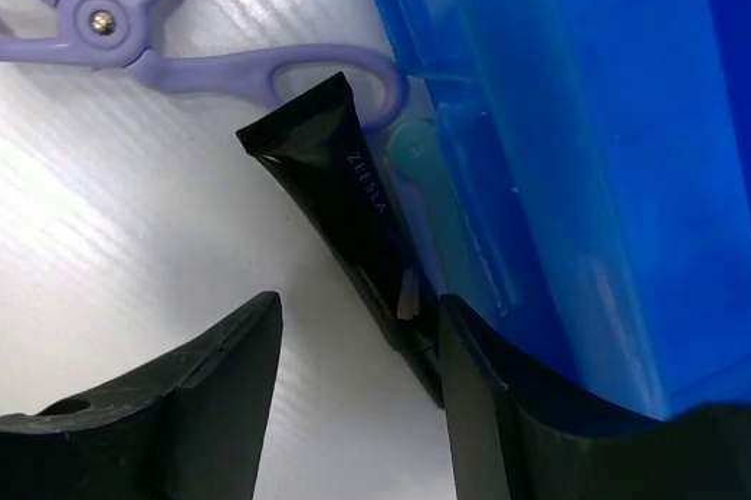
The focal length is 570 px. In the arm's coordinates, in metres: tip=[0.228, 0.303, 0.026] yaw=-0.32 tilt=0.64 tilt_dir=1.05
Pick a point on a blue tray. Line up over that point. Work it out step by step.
Blue tray: at (617, 51)
Going straight down, the gripper lands at: (355, 300)
Error right in the picture ≈ 0.071 m
Error up in the picture ≈ 0.066 m
Picture right, in the arm's axes = (cos(yaw), sin(yaw)) = (cos(-0.32), sin(-0.32)) = (0.949, -0.315)
Picture up, in the arm's axes = (-sin(yaw), cos(yaw)) = (0.315, 0.949)
Move = error right · picture right + error up · picture up = 0.071 · (0.949, -0.315) + 0.066 · (0.315, 0.949) = (0.088, 0.040) m
Goal = tip + move = (0.228, 0.303) + (0.088, 0.040) = (0.316, 0.343) m
Length of the move = √(0.088² + 0.040²) = 0.097 m
Already lined up (within 0.02 m)? 0.097 ≥ 0.02, so no
